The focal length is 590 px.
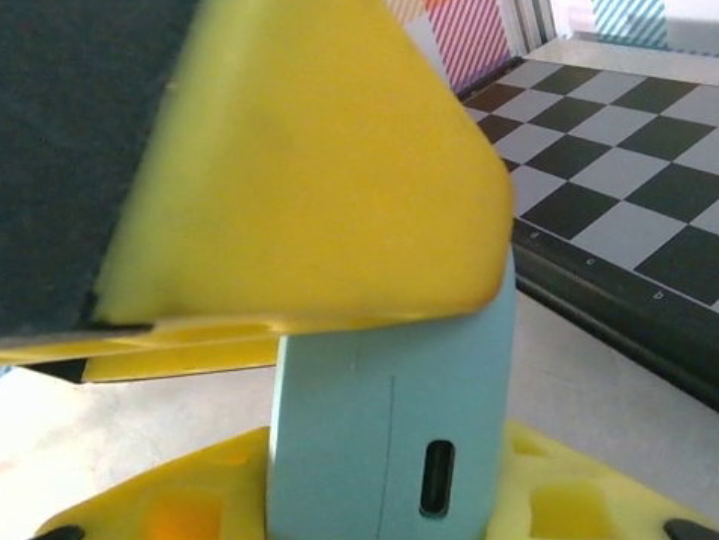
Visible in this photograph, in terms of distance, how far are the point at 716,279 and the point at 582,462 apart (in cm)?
22.2

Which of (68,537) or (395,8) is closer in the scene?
(68,537)

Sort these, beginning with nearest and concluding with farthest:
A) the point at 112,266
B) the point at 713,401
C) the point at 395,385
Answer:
the point at 112,266 < the point at 395,385 < the point at 713,401

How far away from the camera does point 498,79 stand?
0.495m

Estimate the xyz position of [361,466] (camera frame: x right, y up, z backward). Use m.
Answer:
(0.000, -0.020, -0.063)

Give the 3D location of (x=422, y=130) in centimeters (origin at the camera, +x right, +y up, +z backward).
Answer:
(0.6, 1.3, -5.5)

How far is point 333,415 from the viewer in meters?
0.063

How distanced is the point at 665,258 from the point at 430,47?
0.433m

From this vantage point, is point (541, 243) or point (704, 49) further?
point (704, 49)

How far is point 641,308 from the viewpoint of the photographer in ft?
0.856

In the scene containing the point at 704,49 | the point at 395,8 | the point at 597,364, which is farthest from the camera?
the point at 395,8

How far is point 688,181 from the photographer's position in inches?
12.18

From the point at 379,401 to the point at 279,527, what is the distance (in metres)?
0.017

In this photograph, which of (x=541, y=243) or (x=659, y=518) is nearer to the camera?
(x=659, y=518)

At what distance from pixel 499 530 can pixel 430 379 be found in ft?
0.058

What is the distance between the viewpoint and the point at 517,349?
32.4 cm

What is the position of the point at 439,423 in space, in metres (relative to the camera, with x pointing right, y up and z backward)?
(0.008, -0.016, -0.062)

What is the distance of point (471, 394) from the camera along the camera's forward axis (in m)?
0.062

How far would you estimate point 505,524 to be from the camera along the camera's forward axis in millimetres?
65

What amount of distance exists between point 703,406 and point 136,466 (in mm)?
313

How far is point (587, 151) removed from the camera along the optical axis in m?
0.365

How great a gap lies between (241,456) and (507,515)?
0.114ft

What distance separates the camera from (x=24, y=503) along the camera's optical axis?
384 millimetres
